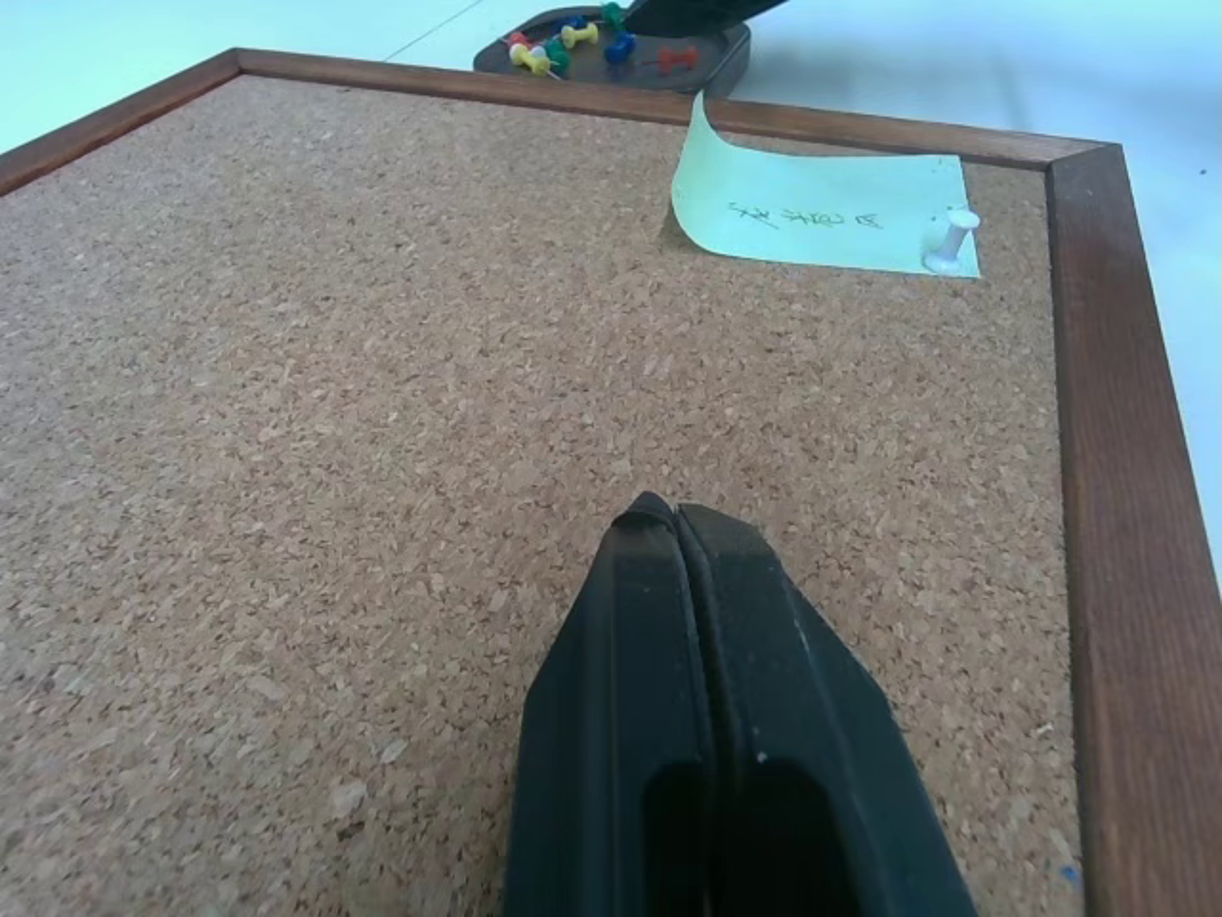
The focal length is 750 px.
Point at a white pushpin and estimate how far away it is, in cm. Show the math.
Pixel: (944, 258)
Opposite edges: (936, 273), (967, 211)
Apparent span = sqrt((967 - 936)**2 + (273 - 211)**2) = 69 px
Real span ~ 1.4 cm
Depth = focal length * real span / apparent span = 750 * 1.4 / 69 = 15.2 cm
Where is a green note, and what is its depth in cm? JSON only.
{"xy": [842, 211], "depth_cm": 17.8}
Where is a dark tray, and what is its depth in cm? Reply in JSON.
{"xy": [718, 67], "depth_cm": 26.0}
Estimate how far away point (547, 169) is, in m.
0.198
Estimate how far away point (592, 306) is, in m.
0.153
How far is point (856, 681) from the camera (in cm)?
6.9
